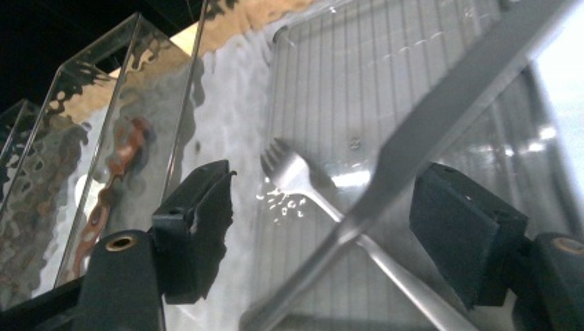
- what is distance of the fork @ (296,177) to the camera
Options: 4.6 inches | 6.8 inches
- 6.8 inches
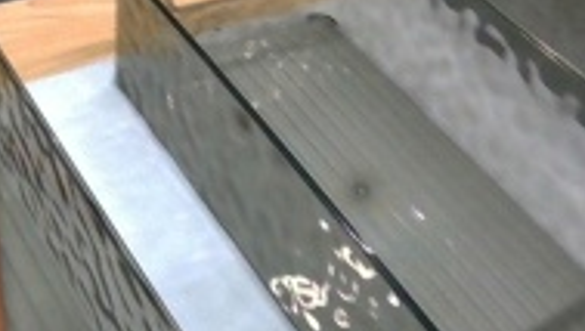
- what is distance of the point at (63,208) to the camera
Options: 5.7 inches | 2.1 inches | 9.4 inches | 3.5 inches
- 9.4 inches
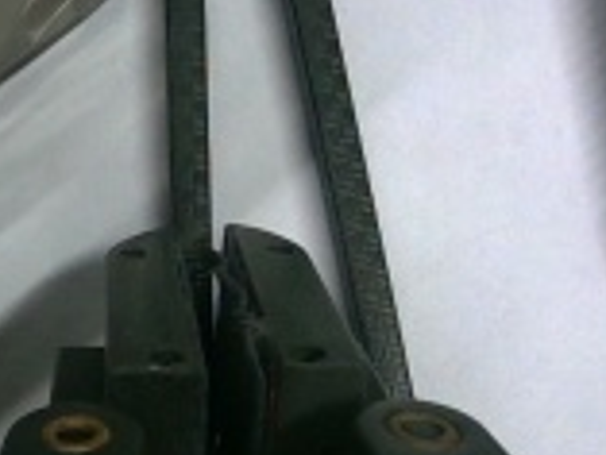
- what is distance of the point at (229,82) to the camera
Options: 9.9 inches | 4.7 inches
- 4.7 inches
